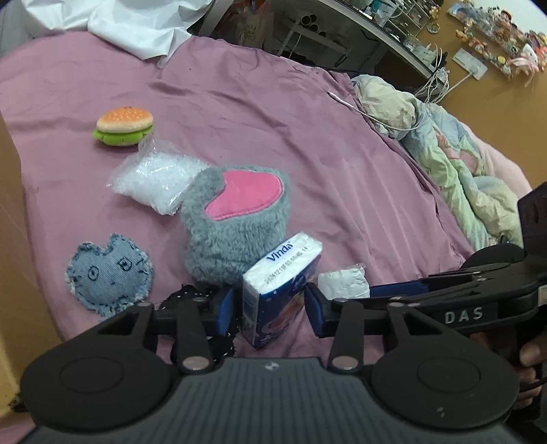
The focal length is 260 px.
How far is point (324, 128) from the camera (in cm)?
39.9
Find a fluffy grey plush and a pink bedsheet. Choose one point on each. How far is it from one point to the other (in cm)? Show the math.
Fluffy grey plush: at (223, 248), depth: about 13.9 cm
Pink bedsheet: at (230, 103), depth: about 31.8 cm
Difference across the image: about 18.4 cm
Depth difference = 31.8 - 13.9 = 17.9 cm
Distance = sqrt(difference across the image^2 + depth difference^2) = sqrt(18.4^2 + 17.9^2) = 25.7 cm
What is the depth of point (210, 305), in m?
0.10
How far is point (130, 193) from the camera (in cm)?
17.7
